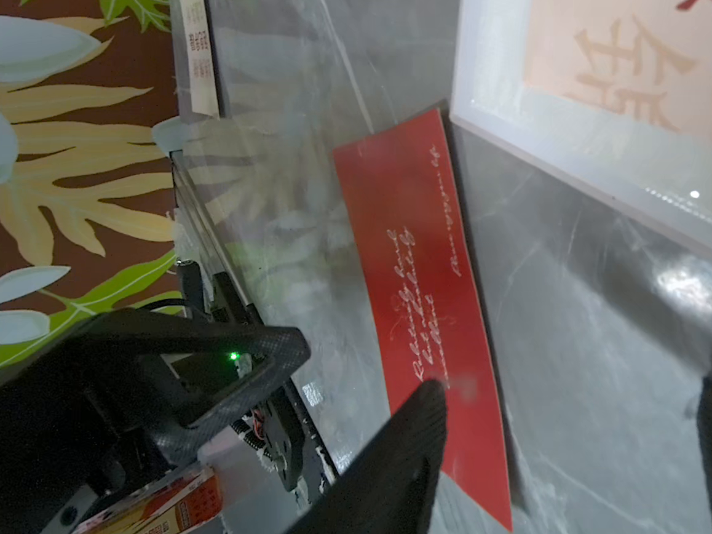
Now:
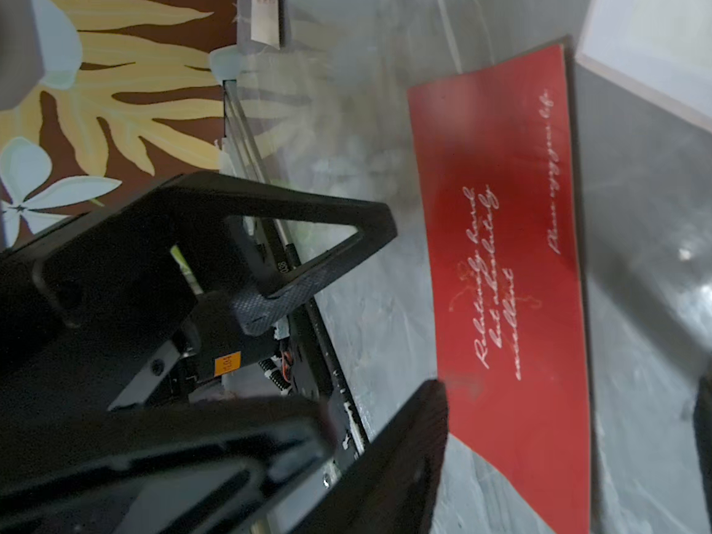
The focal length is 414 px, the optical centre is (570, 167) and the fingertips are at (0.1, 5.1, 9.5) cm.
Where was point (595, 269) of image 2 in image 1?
[488, 284]
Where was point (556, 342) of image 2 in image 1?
[470, 351]
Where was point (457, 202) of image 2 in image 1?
[384, 244]
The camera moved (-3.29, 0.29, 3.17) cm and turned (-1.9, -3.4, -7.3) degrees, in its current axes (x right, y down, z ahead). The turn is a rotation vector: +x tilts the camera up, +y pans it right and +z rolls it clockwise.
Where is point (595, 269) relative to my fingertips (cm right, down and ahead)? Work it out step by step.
Same point in image 1: (488, 284)
Lens distortion: small
Corrected for the turn = (488, 284) rotated by (1.9, 3.4, 7.3) degrees = (501, 259)
Parallax in x = 501 - 595 = -94 px
Pixels from centre = 501 - 570 = -69 px
Depth = (focal length × move right - pixels from centre × move ahead) / parallax = (414 × (-3.29) - (-69) × 3.17) / (-94) = (-1362.06 - (-218.73)) / (-94) = -1143.33 / (-94) = 12.2 cm
Right of the camera ≈ 0.7 cm
Down from the camera ≈ 2.8 cm
From the fingertips = (right, down, depth) - fingertips = (0.7, 2.8, 12.2) - (0.1, 5.1, 9.5) = (0.6, -2.3, 2.7) cm
Between the fingers? no
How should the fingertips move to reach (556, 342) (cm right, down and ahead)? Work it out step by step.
Same point in image 1: (470, 351)
Lens distortion: small
Corrected for the turn = (470, 351) rotated by (1.9, 3.4, 7.3) degrees = (476, 320)
Parallax in x = 476 - 556 = -80 px
Pixels from centre = 476 - 570 = -94 px
Depth = (focal length × move right - pixels from centre × move ahead) / parallax = (414 × (-3.29) - (-94) × 3.17) / (-80) = (-1362.06 - (-297.98)) / (-80) = -1064.08 / (-80) = 13.3 cm
Right of the camera ≈ -0.4 cm
Down from the camera ≈ 5.2 cm
From the fingertips = (right, down, depth) - fingertips = (-0.4, 5.2, 13.3) - (0.1, 5.1, 9.5) = (-0.5, 0.1, 3.8) cm
Between the fingers? no
